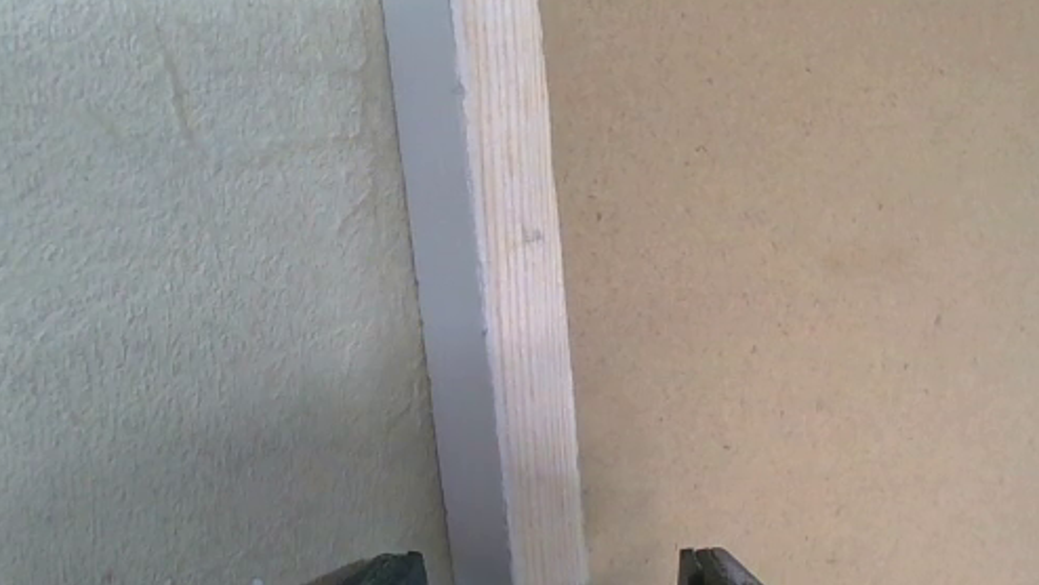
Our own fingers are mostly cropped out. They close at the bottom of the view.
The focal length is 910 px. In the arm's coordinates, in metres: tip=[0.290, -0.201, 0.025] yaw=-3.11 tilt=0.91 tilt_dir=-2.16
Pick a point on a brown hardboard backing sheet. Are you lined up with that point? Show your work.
Brown hardboard backing sheet: pixel (897, 97)
Going straight down, the gripper lands at: (538, 564)
Offset right in the picture ≈ 0.105 m
Offset up in the picture ≈ 0.091 m
Picture right, in the arm's axes = (cos(yaw), sin(yaw)) = (cos(-3.11), sin(-3.11)) = (-1.000, -0.032)
Picture up, in the arm's axes = (-sin(yaw), cos(yaw)) = (0.032, -1.000)
Move = offset right × picture right + offset up × picture up = 0.105 × (-1.000, -0.032) + 0.091 × (0.032, -1.000) = (-0.102, -0.094) m
Goal = tip + move = (0.290, -0.201) + (-0.102, -0.094) = (0.188, -0.295) m
Distance to move = √((-0.102)² + (-0.094)²) = 0.139 m
Lined up (within 0.02 m)? 0.139 ≥ 0.02, so no
